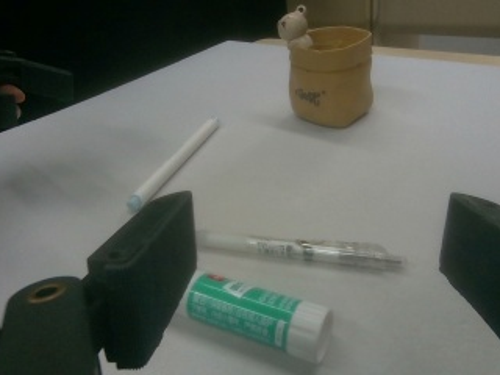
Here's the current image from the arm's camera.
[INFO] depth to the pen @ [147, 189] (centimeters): 28.3
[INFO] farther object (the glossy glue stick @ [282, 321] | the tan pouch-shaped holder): tan pouch-shaped holder
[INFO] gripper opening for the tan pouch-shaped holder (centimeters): 7.6
